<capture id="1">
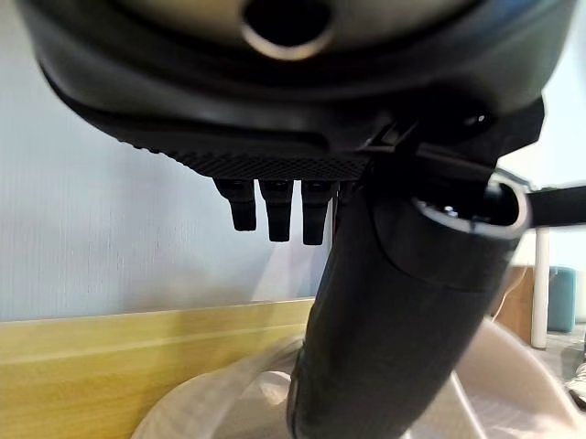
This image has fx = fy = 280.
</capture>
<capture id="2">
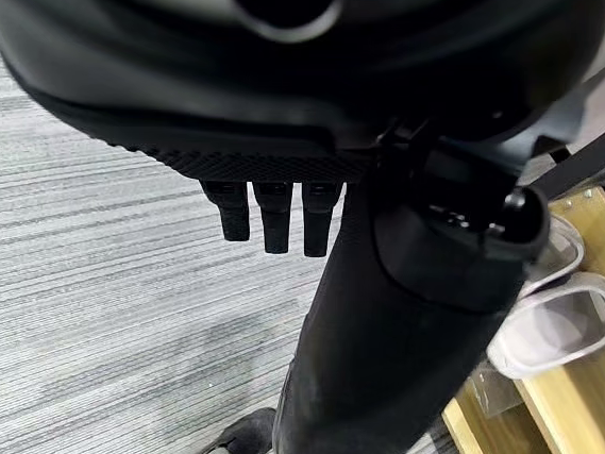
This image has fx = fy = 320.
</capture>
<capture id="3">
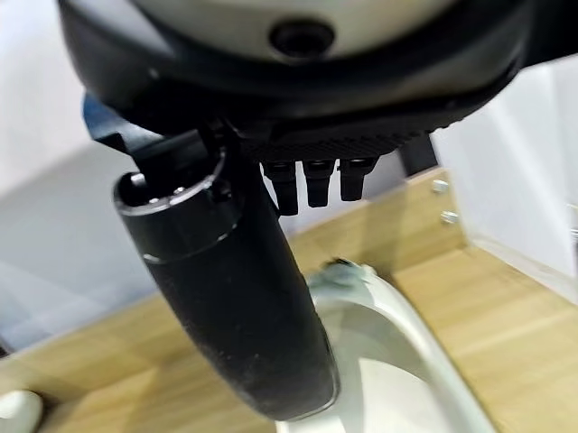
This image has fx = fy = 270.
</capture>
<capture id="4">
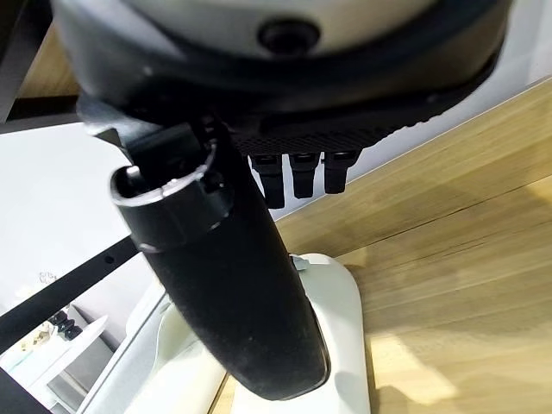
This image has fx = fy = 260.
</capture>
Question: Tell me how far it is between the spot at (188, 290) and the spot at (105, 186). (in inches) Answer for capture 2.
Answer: Roughly 9.9 in.

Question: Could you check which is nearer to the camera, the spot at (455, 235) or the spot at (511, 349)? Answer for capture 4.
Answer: The nearer one is the spot at (511, 349).

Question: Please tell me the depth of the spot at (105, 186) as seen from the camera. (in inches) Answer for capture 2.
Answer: Its depth is about 24.0 in.

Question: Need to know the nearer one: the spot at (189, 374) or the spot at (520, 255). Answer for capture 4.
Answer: The spot at (520, 255) is nearer the lens.

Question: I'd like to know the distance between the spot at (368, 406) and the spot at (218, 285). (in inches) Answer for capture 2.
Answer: 22.1 in

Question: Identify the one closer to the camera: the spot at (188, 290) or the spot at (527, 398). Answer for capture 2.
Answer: The spot at (527, 398), by the look of it.

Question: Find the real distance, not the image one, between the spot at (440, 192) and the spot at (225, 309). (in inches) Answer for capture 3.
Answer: approx 8.8 in

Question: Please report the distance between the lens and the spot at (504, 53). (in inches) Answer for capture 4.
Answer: It's roughly 8.8 in from the lens.

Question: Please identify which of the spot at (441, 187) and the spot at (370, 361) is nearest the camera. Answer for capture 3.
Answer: It looks like the spot at (370, 361) is nearer.

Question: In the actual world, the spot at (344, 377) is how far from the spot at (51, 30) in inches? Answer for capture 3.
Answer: It comes to 14.9 in.

